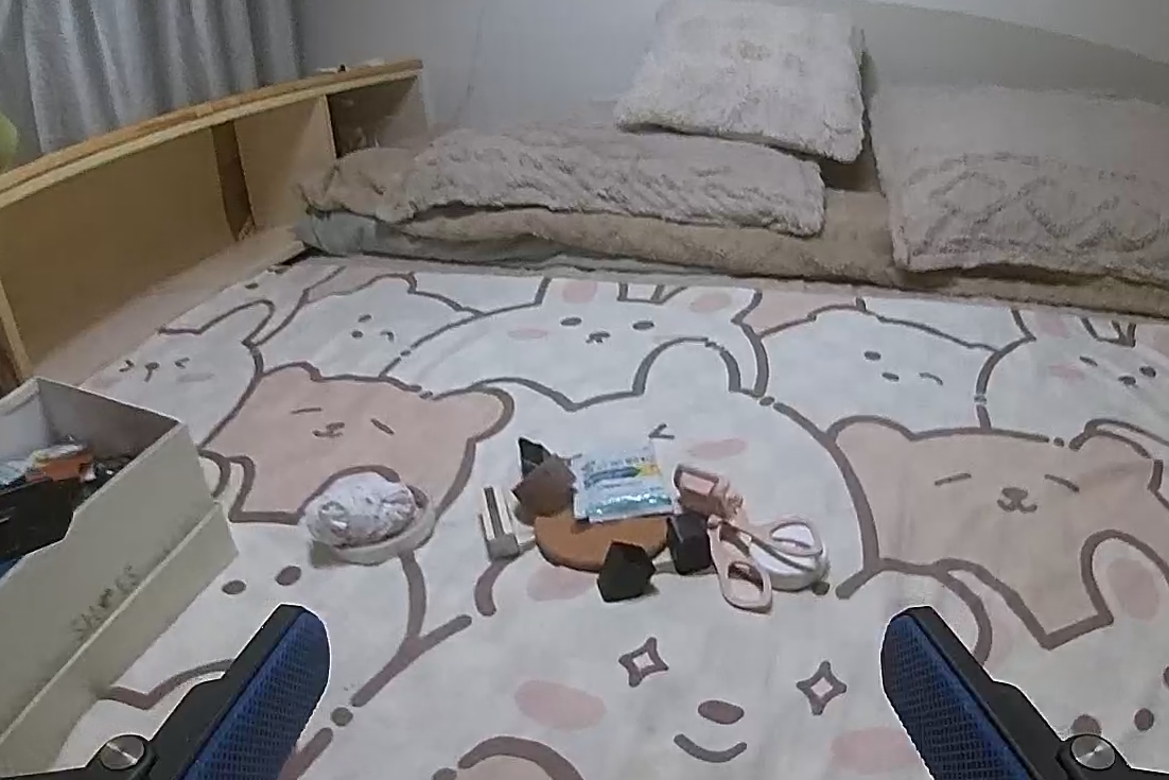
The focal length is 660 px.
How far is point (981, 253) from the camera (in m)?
0.750
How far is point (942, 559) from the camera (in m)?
0.391
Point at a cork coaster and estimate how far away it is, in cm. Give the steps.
Pixel: (570, 543)
Edge pixels: (535, 537), (664, 547)
Span in pixels = √((664 - 535)² + (547 - 537)²) = 129 px
Physical span ≈ 8.7 cm
Distance from the camera = focal length · physical span / span in pixels = 660 · 8.7 / 129 = 44.5 cm
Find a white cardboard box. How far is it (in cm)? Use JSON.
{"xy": [63, 620], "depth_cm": 27.9}
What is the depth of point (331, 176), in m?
1.014
